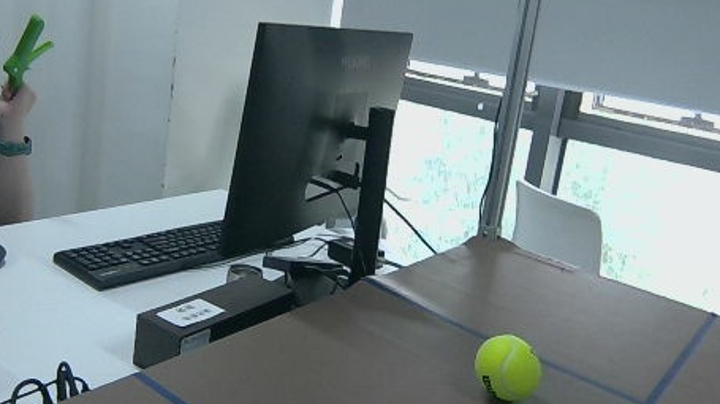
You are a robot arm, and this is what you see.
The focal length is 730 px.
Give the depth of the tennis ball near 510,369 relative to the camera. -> That's 75.9cm.
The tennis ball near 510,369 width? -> 6.9cm
